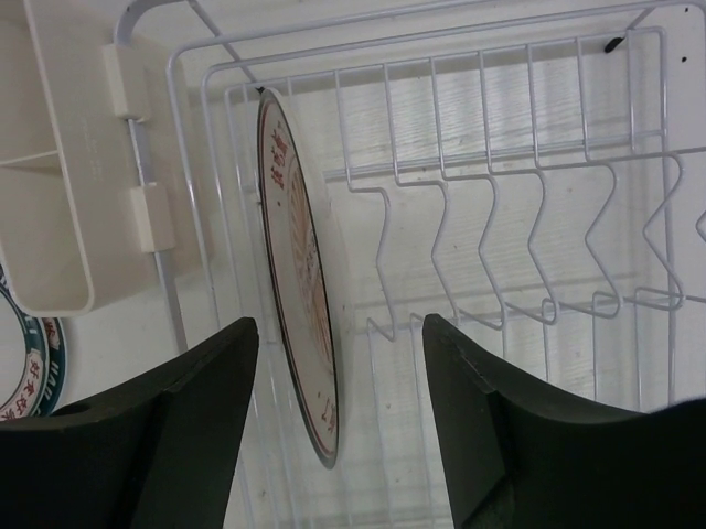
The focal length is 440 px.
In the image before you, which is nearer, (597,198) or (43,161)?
(43,161)

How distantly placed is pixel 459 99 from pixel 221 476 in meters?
0.26

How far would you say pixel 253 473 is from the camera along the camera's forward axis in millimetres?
341

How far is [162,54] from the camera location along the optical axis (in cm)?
21.6

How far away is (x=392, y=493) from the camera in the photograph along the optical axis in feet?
1.11

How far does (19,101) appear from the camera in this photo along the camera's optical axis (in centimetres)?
17.4

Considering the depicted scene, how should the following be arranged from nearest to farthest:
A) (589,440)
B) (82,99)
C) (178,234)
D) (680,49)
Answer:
(589,440) < (82,99) < (178,234) < (680,49)

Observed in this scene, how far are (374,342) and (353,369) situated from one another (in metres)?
0.03

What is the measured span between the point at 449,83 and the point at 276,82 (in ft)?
0.37

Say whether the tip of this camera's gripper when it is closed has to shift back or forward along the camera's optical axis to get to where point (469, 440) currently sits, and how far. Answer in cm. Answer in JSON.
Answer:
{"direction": "back", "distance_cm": 6.0}

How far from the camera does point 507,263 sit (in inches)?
12.01

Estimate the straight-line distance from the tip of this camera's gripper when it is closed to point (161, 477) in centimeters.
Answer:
8.1

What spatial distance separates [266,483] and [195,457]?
0.935ft

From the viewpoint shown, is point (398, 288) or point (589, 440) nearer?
point (589, 440)

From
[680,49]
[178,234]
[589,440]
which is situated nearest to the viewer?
[589,440]

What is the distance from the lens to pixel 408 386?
0.32 m

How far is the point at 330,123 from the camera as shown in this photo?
0.29 meters

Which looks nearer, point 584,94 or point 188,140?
point 188,140

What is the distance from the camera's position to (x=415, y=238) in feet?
1.00

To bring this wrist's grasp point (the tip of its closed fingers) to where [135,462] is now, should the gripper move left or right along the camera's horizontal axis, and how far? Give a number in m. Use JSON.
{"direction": "left", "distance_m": 0.029}

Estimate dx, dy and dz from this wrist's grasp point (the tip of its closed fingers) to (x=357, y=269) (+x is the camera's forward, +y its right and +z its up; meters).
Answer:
(0.160, 0.007, 0.018)

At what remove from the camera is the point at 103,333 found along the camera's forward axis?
1.066 feet

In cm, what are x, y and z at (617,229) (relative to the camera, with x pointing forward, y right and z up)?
(29.7, 18.0, 2.6)

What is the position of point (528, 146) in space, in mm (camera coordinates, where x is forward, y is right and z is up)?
(290, 116, 82)

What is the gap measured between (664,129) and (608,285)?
0.11 metres

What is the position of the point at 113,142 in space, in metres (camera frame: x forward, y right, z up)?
(0.178, -0.100, 0.052)

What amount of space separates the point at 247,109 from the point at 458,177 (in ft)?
0.49
